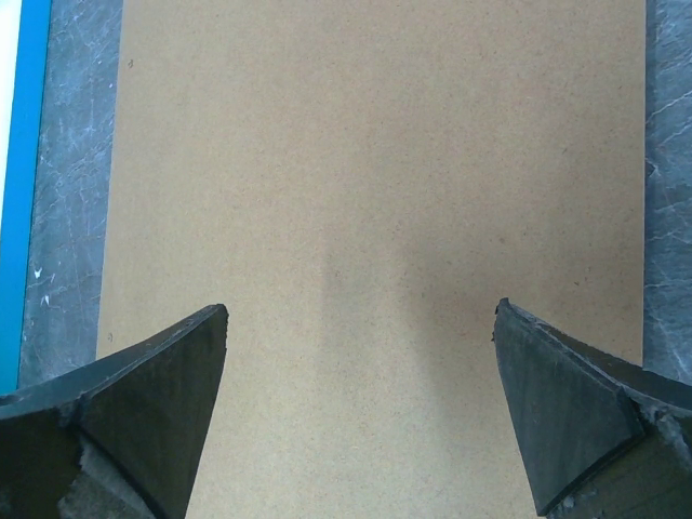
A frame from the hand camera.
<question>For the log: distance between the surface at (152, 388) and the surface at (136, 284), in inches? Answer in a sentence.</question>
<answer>The direct distance between the surface at (152, 388) and the surface at (136, 284) works out to 8.7 inches.</answer>
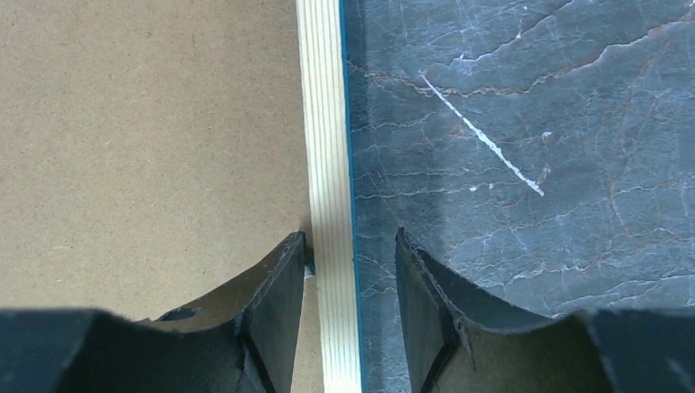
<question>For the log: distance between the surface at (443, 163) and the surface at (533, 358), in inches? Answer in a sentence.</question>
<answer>The direct distance between the surface at (443, 163) and the surface at (533, 358) works out to 4.7 inches.</answer>
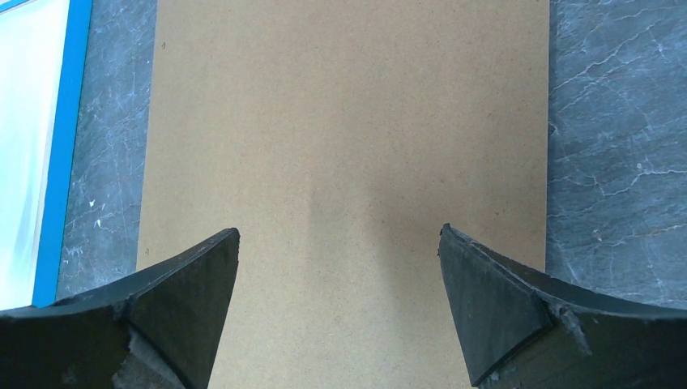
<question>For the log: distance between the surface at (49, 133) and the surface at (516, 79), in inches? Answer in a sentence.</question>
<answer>The direct distance between the surface at (49, 133) and the surface at (516, 79) works out to 17.7 inches.</answer>
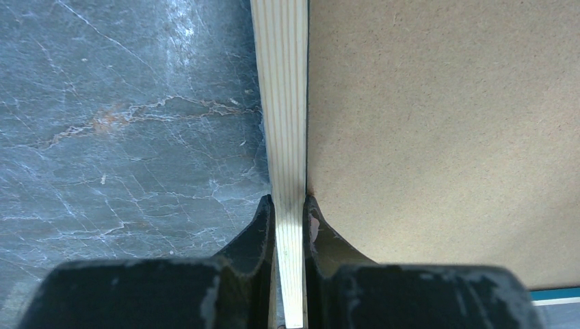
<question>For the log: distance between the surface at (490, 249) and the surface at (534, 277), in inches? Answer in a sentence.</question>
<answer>The direct distance between the surface at (490, 249) and the surface at (534, 277) works out to 3.1 inches.</answer>
